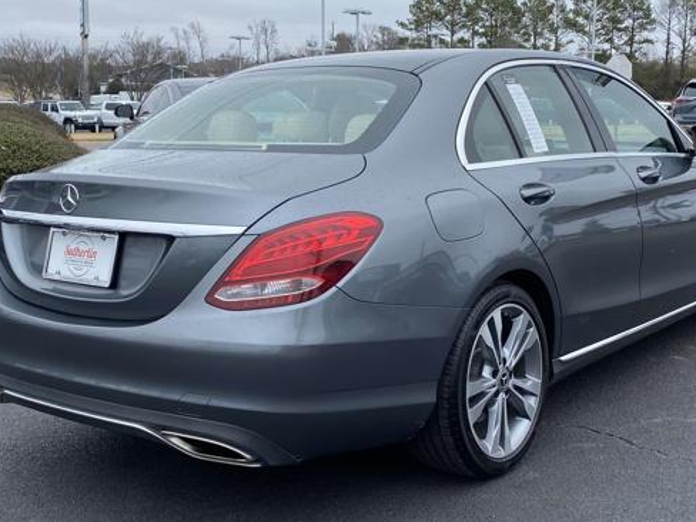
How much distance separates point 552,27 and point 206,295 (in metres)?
63.1

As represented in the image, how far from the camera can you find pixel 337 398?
2.85 meters

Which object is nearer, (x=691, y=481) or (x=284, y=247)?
(x=284, y=247)

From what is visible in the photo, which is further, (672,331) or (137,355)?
(672,331)

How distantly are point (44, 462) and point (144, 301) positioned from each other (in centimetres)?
132

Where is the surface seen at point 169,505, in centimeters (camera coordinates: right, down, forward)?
(-64, 87, 340)

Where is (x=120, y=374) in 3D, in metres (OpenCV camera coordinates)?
(-0.69, 0.34, 2.89)

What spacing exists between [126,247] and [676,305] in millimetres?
2915

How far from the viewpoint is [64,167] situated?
341 centimetres

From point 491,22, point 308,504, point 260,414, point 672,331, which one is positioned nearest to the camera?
point 260,414

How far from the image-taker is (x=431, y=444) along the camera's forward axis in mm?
3283

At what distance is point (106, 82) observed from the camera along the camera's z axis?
70.8m

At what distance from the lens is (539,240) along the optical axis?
354 centimetres

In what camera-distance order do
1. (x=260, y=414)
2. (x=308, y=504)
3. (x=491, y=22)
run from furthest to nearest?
(x=491, y=22) > (x=308, y=504) > (x=260, y=414)

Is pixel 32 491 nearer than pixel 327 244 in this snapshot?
No

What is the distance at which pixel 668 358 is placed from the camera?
508cm

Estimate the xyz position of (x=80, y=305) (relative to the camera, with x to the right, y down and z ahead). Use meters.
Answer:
(-0.84, 0.14, 3.01)

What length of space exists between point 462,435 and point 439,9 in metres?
62.6

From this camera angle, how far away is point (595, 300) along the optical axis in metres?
3.94

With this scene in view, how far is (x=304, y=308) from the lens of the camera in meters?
2.76

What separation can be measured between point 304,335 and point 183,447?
0.52m

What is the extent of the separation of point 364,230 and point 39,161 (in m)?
5.80

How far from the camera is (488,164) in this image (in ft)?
11.5
